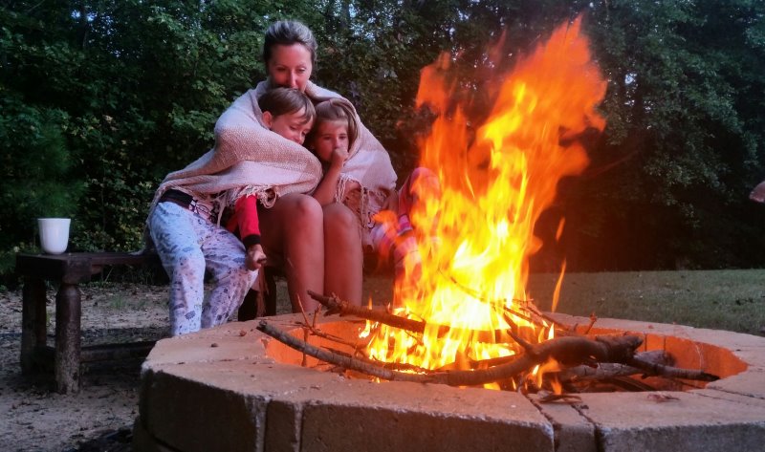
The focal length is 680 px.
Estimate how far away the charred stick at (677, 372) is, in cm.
200.6
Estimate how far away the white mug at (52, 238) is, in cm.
364.3
